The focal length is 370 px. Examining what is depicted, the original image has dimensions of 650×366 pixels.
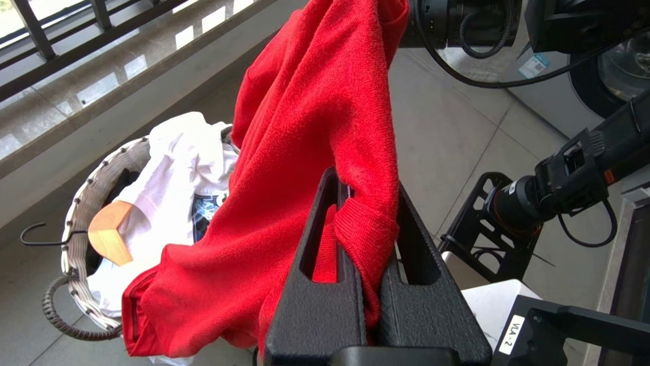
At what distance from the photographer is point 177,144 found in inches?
27.65

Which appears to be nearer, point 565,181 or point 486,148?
point 565,181

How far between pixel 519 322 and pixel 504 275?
348 millimetres

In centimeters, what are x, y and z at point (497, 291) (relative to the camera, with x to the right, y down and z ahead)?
(19.2, 12.1, 40.8)

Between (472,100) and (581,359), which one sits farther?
(472,100)

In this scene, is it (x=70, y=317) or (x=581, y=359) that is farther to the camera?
(x=581, y=359)

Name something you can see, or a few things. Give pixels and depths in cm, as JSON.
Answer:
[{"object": "basket", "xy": [92, 189], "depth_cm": 66.0}]

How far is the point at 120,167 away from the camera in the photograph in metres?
0.707

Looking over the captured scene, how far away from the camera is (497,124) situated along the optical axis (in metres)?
1.496

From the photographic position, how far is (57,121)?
74.4 cm

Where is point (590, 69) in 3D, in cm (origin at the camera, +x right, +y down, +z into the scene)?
(92.8, -39.5, 128.6)

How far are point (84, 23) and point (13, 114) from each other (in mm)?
239

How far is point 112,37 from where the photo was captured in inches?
32.04

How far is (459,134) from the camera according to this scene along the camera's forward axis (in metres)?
1.409

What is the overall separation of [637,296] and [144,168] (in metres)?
1.542

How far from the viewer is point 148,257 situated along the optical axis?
0.636 metres

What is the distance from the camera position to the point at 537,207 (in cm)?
60.5

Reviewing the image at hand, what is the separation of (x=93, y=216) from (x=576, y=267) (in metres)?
1.510
